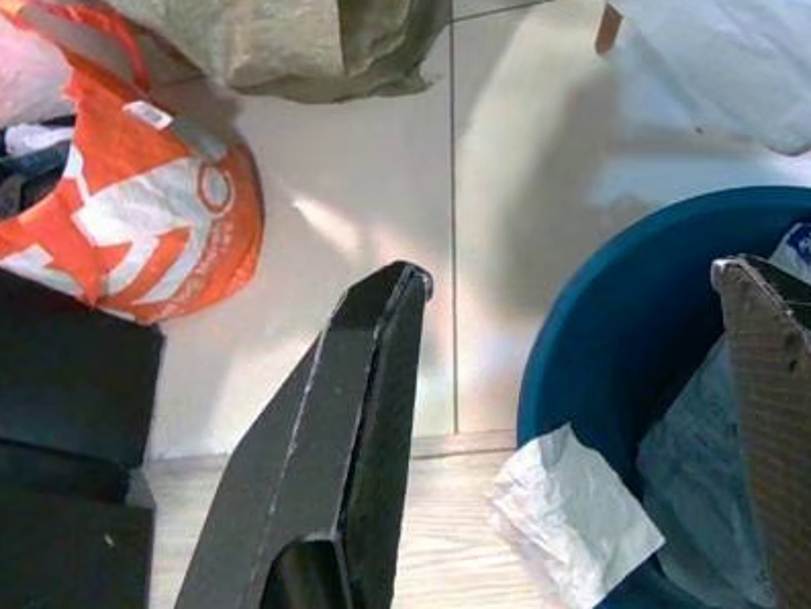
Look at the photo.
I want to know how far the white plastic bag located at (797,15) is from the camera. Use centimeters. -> approximately 57.4 centimeters
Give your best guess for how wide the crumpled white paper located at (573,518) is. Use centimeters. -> approximately 9.8 centimeters
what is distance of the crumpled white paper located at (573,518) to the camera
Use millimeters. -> approximately 495 millimeters
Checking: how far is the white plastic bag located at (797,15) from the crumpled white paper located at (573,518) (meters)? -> approximately 0.366 meters
